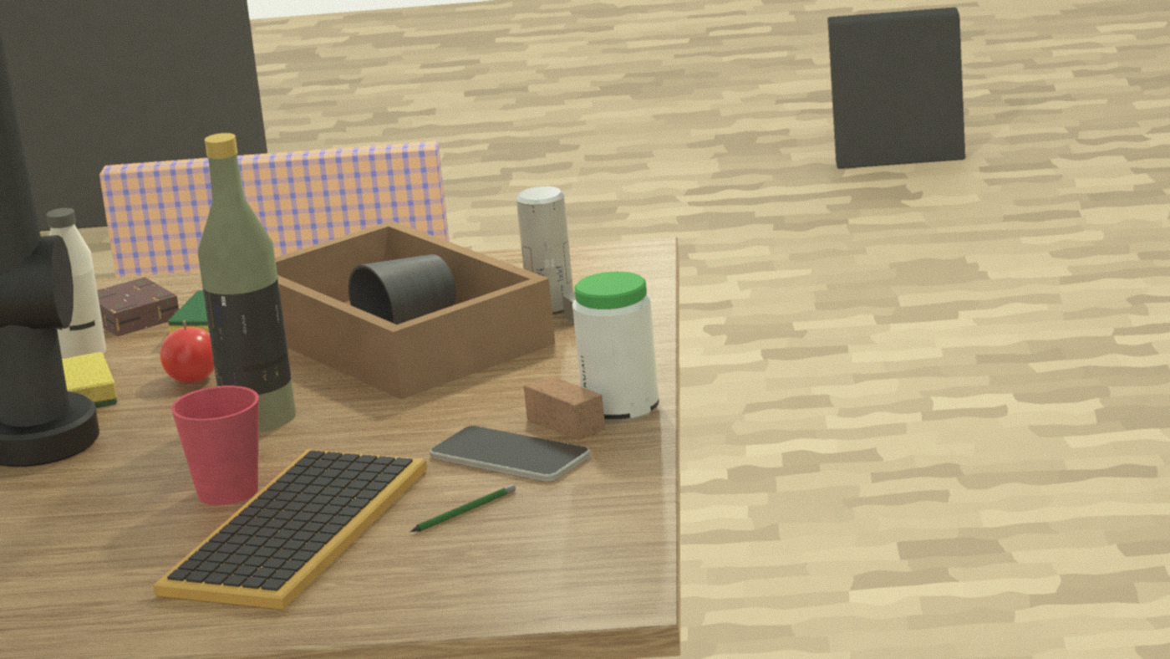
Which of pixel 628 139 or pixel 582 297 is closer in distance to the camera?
pixel 582 297

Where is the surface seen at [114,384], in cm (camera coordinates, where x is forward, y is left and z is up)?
(291.6, 49.4, -5.7)

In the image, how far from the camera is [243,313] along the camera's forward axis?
2772 mm

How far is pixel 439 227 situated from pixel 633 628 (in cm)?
246.4

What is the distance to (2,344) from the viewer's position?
9.068 feet

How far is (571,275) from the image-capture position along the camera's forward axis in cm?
306.0

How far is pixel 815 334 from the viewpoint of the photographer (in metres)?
4.97

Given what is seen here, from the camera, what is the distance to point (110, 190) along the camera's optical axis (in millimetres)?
4747

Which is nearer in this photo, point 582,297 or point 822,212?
point 582,297

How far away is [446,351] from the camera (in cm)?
288.8

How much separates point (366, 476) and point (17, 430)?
0.39 m

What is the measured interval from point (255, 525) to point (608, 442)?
0.37 m

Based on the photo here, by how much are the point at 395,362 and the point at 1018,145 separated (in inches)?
128.30

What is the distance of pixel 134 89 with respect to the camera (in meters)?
5.80

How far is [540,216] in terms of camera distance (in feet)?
9.89

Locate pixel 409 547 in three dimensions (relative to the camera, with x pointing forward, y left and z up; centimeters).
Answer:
(253.0, 16.0, -19.8)

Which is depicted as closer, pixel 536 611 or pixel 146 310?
pixel 536 611
